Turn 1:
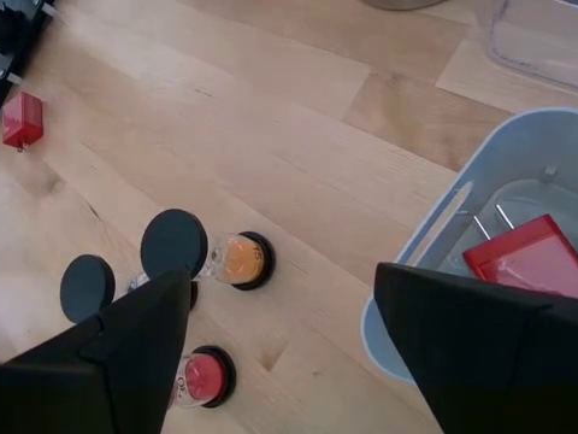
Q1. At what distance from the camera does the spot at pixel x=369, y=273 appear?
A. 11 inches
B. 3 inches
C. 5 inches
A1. A

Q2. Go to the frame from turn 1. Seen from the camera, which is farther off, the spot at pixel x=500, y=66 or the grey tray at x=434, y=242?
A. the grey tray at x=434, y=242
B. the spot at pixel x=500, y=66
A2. B

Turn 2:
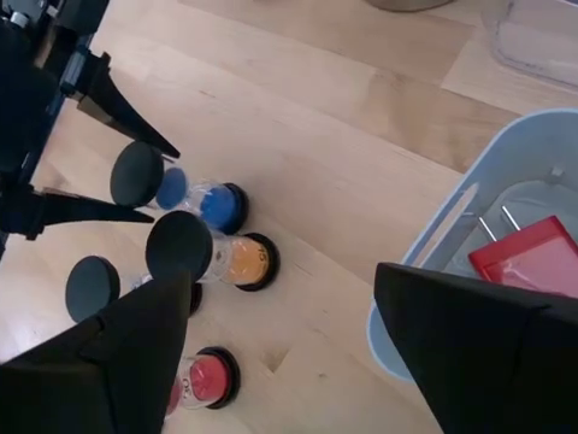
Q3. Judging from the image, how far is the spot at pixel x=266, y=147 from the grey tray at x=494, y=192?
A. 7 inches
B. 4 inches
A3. A

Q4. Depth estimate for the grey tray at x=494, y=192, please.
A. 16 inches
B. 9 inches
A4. B

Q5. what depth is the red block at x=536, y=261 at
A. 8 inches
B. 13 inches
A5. A

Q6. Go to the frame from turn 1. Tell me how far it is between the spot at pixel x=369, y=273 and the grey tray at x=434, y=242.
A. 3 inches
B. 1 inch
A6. A

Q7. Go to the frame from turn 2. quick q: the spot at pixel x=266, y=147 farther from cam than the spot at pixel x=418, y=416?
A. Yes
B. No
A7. A

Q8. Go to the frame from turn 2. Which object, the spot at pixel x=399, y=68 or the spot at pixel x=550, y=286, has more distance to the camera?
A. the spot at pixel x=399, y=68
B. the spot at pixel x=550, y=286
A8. A

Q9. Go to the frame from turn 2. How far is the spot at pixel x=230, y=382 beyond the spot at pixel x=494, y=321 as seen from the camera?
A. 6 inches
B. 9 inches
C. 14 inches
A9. B

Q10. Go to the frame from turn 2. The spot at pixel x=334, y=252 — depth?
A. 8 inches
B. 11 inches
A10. B

